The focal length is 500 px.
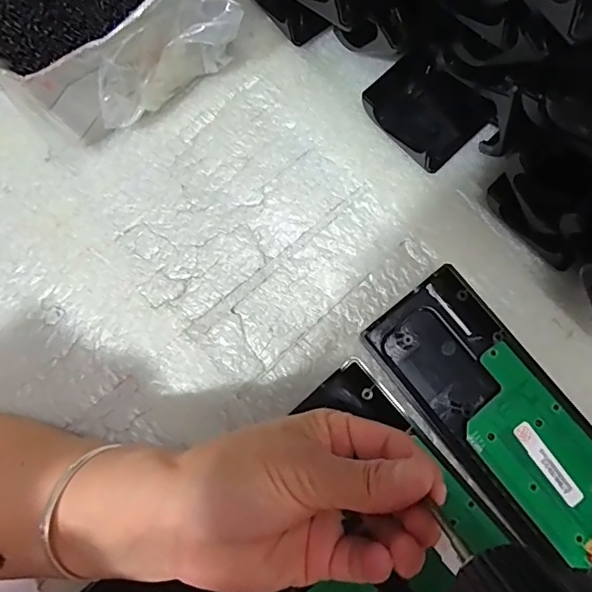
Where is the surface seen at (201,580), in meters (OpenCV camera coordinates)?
(-0.038, 0.116, 0.215)

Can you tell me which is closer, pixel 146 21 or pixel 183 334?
pixel 146 21

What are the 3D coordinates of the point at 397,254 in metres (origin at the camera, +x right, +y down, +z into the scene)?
(0.065, -0.028, 0.313)

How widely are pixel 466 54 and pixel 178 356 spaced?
254 millimetres

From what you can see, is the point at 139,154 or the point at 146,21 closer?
the point at 146,21

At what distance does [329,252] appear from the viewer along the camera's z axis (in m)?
0.314

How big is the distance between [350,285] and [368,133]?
106 millimetres

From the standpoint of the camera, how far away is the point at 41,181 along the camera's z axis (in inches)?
12.84

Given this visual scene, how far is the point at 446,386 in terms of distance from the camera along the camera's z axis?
298mm

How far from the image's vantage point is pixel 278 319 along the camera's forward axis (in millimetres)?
309

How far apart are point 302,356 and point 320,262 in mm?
60

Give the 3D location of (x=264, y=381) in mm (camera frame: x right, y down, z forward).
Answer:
(-18, 51, 305)

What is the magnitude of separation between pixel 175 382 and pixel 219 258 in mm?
79

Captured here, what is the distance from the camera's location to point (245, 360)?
30.8 centimetres

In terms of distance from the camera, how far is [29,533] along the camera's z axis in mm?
235

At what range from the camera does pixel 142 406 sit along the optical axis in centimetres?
30.6

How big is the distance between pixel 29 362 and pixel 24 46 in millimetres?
182

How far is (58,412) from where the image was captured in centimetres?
30.4

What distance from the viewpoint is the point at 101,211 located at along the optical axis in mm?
322

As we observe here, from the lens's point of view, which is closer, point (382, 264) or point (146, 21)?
point (146, 21)

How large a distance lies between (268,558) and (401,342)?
13.9 cm
